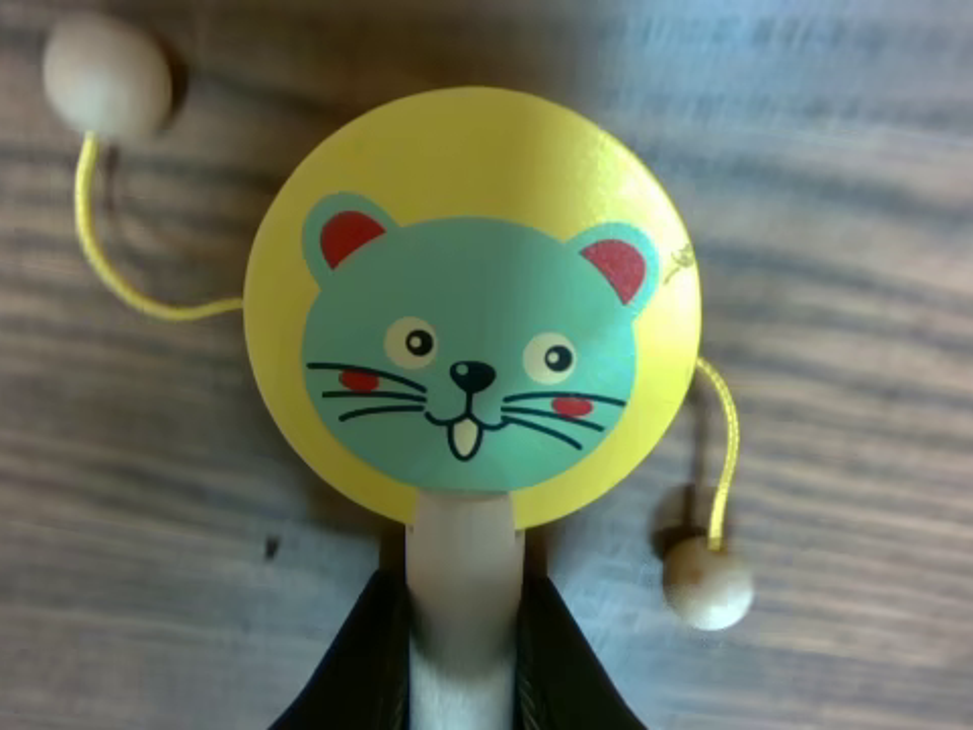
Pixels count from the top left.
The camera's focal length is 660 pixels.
Input: is the yellow disc over 0.07 metres wide
Answer yes or no.
Output: No
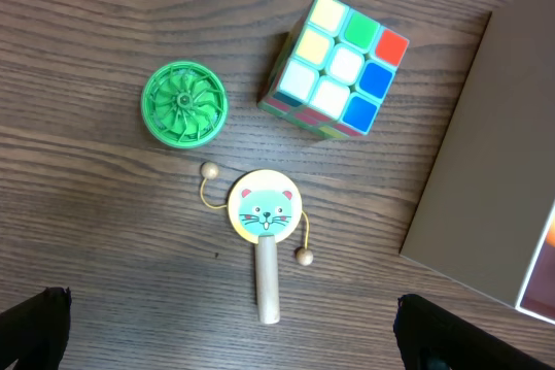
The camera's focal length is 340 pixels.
Input: is the green toy at (184,103) over 0.02 metres wide
Answer yes or no.
Output: Yes
